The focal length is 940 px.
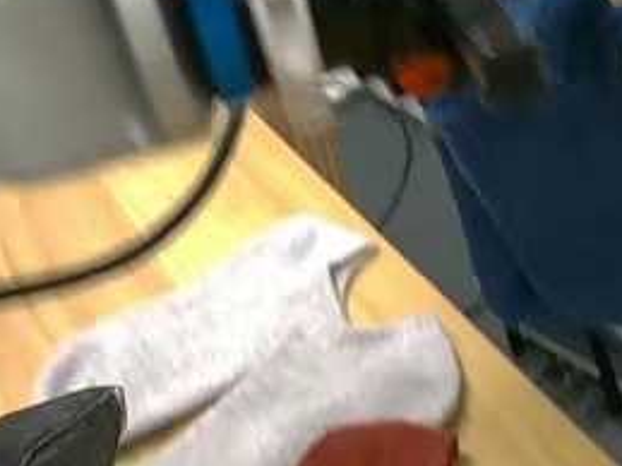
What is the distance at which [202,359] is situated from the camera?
46.1 centimetres

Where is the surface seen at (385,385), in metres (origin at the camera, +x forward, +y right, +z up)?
(0.424, 0.034, -0.070)

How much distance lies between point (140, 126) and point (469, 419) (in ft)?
0.80

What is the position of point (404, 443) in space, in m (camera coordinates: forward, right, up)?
(0.394, 0.040, -0.090)

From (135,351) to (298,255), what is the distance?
0.10 meters

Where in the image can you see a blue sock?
[594, 157]

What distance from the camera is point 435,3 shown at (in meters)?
0.21

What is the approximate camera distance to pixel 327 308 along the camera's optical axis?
0.46m

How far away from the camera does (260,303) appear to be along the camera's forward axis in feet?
1.57

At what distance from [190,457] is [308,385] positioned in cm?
6.3

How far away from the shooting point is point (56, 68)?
20.3cm

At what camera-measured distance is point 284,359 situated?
0.45 meters

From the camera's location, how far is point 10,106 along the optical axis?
0.20 m

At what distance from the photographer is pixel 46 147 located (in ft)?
0.69
